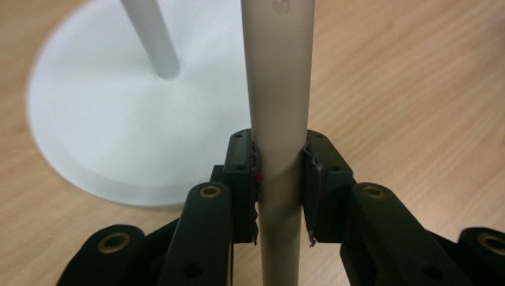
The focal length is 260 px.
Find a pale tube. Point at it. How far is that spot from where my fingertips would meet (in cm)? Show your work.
Where the fingertips would meet: at (274, 160), depth ≈ 11.4 cm
Pale tube: at (159, 51), depth ≈ 17.5 cm
Forward = object depth - fingertip depth = 17.5 - 11.4 = 6.1 cm
Right of the fingertips ≈ -7.3 cm
Down from the fingertips ≈ -7.0 cm
Straight-line distance = sqrt(forward^2 + right^2 + down^2) = sqrt(6.1^2 + (-7.3)^2 + (-7.0)^2) = 11.8 cm
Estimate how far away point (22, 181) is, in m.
0.18
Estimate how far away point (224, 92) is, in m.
0.20
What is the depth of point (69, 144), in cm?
18.1
